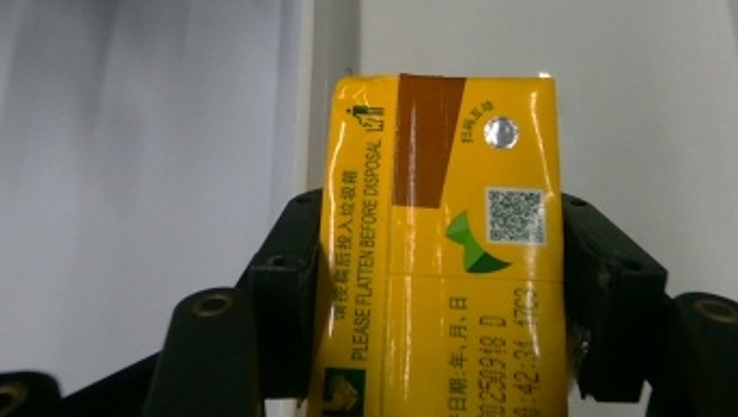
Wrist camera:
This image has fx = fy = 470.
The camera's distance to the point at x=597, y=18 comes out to 20.0 centimetres.
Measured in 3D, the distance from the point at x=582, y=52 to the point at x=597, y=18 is 1.9 centimetres.
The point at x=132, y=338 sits 17.8 centimetres from the camera.
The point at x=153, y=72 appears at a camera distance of 20.2 centimetres.
